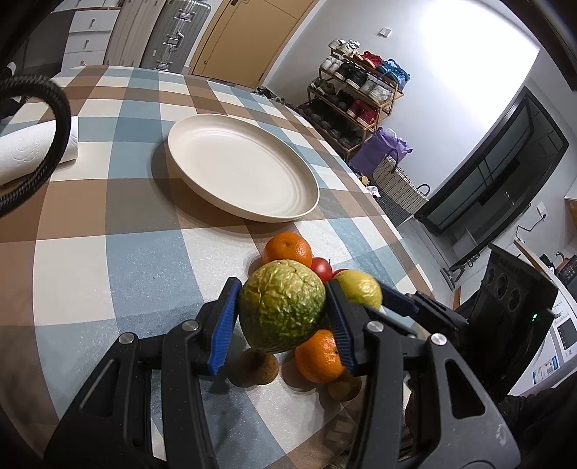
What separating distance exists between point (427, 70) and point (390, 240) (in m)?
1.84

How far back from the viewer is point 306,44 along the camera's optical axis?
196.0cm

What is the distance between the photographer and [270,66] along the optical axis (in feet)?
7.39

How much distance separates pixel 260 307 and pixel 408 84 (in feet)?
6.72

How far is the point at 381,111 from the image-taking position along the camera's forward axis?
4.843 ft

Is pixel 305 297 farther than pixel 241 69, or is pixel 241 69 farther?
pixel 241 69

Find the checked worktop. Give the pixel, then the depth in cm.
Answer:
[108,253], 12.3 cm

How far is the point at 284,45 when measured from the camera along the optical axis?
204.4 cm

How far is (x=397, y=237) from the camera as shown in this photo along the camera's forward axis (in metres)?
0.42

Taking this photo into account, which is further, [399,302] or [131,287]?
[399,302]

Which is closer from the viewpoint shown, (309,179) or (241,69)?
(309,179)

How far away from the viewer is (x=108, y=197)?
147 millimetres

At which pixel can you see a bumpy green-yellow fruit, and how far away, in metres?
(282, 306), 0.094 metres

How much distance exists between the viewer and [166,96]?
0.31 m

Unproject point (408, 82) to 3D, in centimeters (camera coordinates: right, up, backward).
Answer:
(105.5, 120.4, -134.5)

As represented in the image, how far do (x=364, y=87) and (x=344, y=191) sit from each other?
1.47 m

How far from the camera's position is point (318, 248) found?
0.836 ft

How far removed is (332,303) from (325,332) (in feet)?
0.21

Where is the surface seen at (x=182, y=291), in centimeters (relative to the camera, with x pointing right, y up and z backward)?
(-7.1, -4.6, -14.1)
